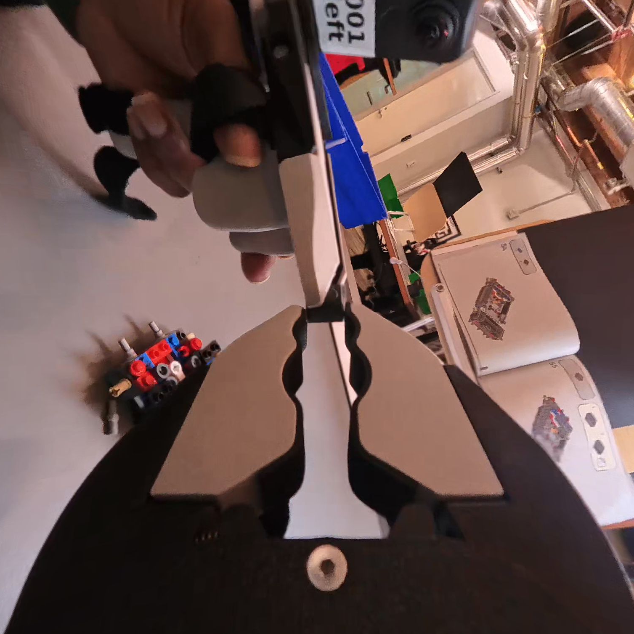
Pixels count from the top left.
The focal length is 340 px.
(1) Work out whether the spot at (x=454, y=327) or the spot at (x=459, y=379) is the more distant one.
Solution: The spot at (x=454, y=327).
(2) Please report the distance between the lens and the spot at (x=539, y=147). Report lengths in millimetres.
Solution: 4812 millimeters.
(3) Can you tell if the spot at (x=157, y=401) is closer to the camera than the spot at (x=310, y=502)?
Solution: Yes.
